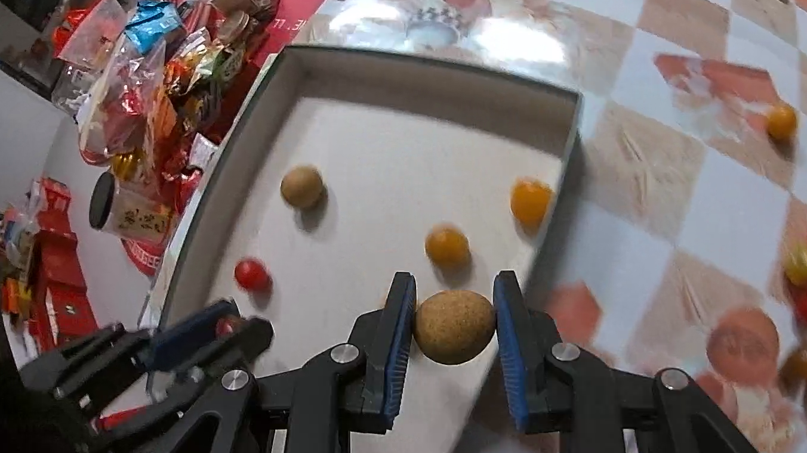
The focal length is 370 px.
### Tell me how far it is between the red tomato at (x=250, y=275) and the tangerine at (x=532, y=195).
~17.0cm

### 3cm of clearance, enough for the tangerine at (x=532, y=195)? Yes or no?
Yes

### What's the depth to the red tomato at (x=250, y=275)?
~19.6cm

